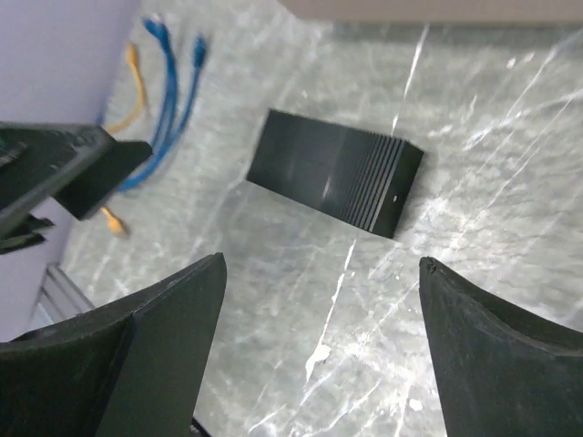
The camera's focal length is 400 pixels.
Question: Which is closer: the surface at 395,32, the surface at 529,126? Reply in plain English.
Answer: That would be the surface at 529,126.

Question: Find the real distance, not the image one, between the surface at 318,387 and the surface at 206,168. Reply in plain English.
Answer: Somewhere around 25.2 centimetres.

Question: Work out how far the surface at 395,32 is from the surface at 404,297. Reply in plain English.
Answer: Roughly 20.2 centimetres in a straight line.

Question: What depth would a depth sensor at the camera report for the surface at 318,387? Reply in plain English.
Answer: Roughly 29.8 centimetres from the viewpoint.

